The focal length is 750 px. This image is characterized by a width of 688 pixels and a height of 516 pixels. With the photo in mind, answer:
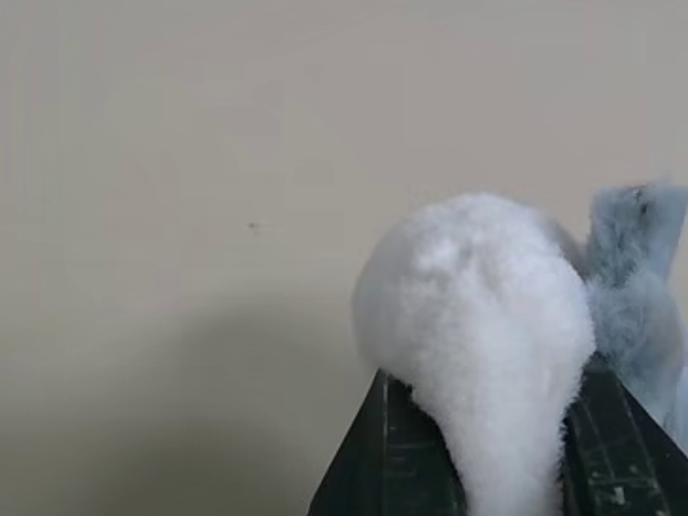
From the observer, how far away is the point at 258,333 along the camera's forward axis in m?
0.176

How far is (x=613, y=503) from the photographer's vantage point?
0.059 meters

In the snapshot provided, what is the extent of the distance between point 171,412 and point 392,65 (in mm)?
207

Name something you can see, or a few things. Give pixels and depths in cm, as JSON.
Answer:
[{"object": "soft fluffy wad", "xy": [490, 344], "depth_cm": 7.2}]

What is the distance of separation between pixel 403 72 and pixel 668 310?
24.3 centimetres

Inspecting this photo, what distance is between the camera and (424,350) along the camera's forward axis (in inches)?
2.92

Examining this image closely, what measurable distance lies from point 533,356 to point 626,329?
0.017m

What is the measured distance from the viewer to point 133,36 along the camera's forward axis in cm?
26.8

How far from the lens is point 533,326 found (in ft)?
0.243

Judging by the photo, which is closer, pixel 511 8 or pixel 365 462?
pixel 365 462

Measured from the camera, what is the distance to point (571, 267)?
0.084m

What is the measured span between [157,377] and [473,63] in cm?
24.2

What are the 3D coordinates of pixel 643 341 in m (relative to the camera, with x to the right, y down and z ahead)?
(0.034, 0.010, 0.083)

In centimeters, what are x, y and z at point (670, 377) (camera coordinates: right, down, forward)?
(3.8, 1.4, 8.4)

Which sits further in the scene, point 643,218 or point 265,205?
point 265,205

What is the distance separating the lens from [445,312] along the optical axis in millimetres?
75

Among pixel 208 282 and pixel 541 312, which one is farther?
pixel 208 282

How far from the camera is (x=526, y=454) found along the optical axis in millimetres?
66
